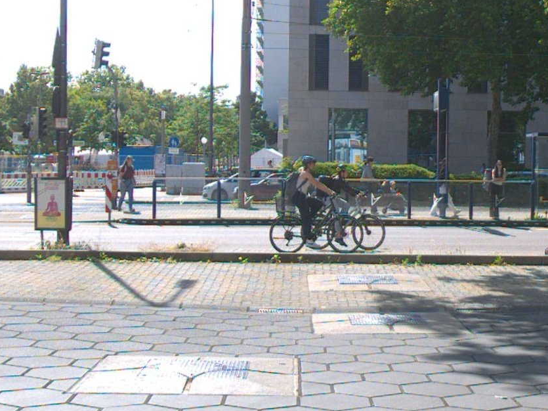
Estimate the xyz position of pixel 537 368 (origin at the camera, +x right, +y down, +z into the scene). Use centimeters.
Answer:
(208, 123, 828)

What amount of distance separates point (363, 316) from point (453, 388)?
12.0 ft

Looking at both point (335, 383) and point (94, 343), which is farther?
point (94, 343)

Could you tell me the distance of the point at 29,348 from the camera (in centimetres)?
919

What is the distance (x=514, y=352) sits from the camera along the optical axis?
30.0 feet

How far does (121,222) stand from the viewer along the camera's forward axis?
30086 millimetres

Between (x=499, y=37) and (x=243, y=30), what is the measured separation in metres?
21.8

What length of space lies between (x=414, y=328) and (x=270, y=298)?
2.59 meters

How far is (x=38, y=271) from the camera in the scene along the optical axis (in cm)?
1481

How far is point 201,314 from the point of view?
11.5 metres

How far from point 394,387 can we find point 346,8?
4773 cm

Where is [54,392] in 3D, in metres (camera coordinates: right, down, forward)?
(-1.46, 1.19, 7.33)

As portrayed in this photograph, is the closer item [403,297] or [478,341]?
[478,341]

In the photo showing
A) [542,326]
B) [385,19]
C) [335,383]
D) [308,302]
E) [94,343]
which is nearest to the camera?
[335,383]

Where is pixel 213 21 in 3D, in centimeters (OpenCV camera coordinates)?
(-309, -898, 5463)

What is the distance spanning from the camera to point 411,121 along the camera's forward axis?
66327mm

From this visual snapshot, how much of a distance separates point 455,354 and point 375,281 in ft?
15.7

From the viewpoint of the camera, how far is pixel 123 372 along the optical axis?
791 centimetres

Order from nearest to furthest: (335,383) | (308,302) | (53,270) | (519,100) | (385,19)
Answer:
(335,383) < (308,302) < (53,270) < (385,19) < (519,100)

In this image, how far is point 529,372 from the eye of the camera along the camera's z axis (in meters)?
8.20

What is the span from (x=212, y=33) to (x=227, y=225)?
89.2 feet

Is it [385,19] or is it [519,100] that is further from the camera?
[519,100]

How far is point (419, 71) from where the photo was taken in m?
56.4
